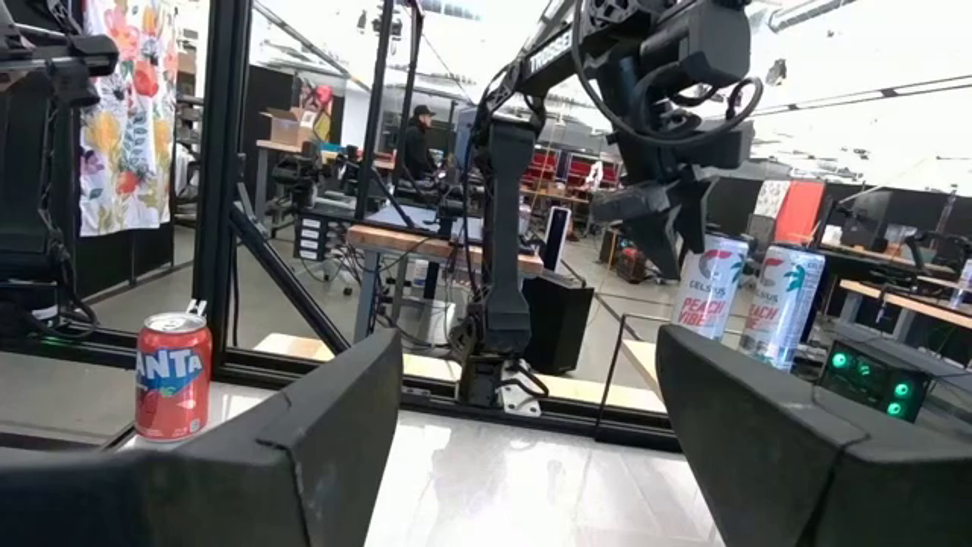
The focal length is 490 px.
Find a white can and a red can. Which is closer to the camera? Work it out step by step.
White can: at (792, 272), depth ≈ 53.0 cm
Red can: at (173, 371), depth ≈ 47.2 cm
Comparison: 47.2 < 53.0
Closer: red can
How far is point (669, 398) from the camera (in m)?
0.10
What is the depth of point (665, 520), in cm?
51.5
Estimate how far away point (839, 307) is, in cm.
347.3
